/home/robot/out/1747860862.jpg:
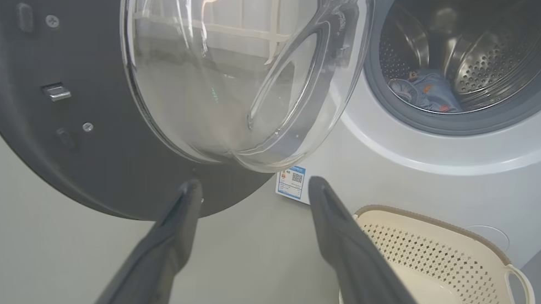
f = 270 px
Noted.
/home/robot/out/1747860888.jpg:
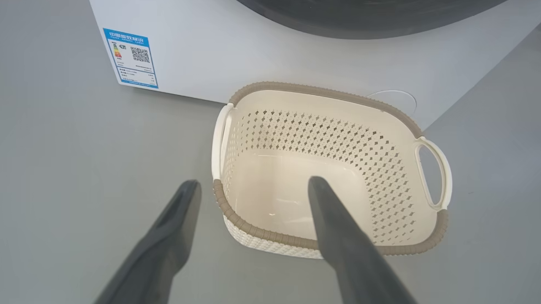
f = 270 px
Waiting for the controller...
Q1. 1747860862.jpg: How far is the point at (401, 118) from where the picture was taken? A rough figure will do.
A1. 0.52 m

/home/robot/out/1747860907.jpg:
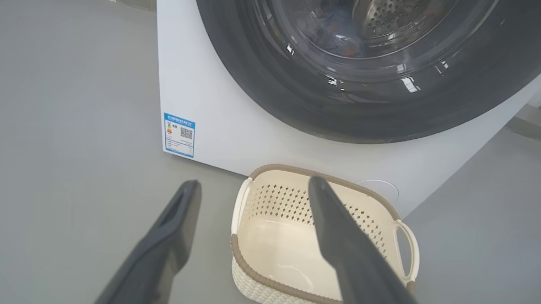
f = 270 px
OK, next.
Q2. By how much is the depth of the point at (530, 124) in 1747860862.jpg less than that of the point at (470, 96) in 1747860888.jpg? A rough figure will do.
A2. 0.22 m

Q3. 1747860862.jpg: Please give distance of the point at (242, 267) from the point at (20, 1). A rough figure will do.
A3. 0.55 m

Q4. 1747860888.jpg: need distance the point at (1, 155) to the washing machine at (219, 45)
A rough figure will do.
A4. 0.36 m

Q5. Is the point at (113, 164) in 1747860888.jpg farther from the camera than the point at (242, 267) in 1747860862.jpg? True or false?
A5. false

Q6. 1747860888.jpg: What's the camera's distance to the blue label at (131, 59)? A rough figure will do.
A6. 0.41 m

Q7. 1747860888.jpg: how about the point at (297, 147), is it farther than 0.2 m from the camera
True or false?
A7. true

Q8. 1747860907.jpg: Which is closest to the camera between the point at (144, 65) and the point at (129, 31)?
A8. the point at (144, 65)

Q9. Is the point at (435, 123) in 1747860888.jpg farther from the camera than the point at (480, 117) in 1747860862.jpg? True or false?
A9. true

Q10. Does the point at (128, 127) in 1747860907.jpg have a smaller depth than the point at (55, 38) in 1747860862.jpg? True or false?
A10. false

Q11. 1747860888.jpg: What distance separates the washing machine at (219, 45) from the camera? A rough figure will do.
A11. 0.38 m

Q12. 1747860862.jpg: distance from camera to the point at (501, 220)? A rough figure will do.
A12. 0.53 m

